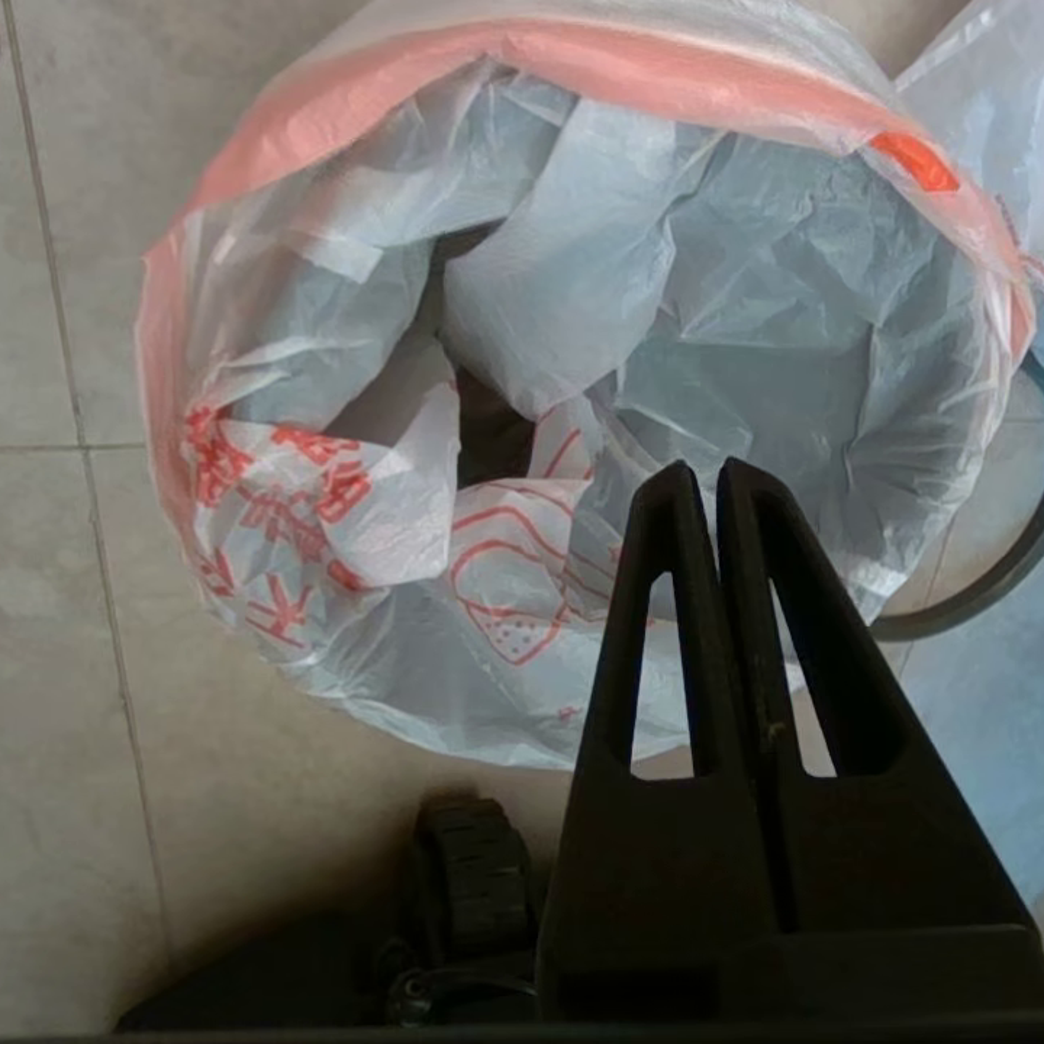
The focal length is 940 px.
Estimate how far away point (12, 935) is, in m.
0.636
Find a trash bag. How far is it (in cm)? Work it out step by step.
Location: (582, 244)
Endpoints: (177, 529), (939, 152)
Span in pixels = √((939 - 177)² + (529 - 152)²) = 850 px
Physical span ≈ 22.7 cm
Depth = focal length · physical span / span in pixels = 940 · 22.7 / 850 = 25.1 cm
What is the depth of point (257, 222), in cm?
22.0
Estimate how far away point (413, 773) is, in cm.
68.6
